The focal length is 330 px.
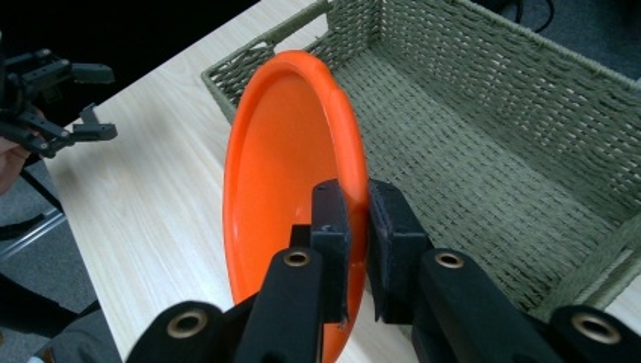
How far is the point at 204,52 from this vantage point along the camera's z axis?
1.831 ft

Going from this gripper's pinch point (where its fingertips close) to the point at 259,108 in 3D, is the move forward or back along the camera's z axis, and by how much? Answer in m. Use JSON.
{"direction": "forward", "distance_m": 0.104}

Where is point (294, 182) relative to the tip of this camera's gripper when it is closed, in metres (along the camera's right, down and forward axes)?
(-0.025, -0.006, 0.090)

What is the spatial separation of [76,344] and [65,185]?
224mm

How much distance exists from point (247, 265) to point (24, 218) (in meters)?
1.62

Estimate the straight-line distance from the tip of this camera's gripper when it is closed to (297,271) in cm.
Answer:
5.0

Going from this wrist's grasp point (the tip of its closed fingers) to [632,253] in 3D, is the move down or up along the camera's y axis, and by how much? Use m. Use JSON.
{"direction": "down", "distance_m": 0.043}

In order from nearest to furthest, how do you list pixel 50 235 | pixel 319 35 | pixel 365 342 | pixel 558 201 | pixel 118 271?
pixel 365 342, pixel 558 201, pixel 118 271, pixel 319 35, pixel 50 235

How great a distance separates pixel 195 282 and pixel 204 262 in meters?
0.02

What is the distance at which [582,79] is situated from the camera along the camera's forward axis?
29.1cm

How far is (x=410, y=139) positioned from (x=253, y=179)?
240 mm

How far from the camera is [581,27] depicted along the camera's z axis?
4.794 ft

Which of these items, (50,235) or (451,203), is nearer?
(451,203)

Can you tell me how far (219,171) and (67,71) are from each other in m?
0.21

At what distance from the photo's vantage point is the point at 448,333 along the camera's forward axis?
0.06 metres

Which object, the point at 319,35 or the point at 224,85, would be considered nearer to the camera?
the point at 224,85

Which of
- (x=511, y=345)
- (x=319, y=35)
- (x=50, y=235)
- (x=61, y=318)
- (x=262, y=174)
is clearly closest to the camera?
(x=511, y=345)

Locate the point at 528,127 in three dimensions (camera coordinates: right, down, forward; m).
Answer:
(0.238, -0.061, 0.372)

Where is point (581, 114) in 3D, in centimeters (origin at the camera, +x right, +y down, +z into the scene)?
(25.0, -6.4, 31.2)

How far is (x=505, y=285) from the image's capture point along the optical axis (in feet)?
1.04

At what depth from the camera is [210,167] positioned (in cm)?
44.7

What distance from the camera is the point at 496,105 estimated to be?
387mm

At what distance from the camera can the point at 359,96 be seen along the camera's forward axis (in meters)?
0.45

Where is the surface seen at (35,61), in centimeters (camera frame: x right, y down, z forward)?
(-33.2, -14.0, 38.1)

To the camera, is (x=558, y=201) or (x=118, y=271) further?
(x=118, y=271)

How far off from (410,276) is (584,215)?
1.182 ft

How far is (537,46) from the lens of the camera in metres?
0.31
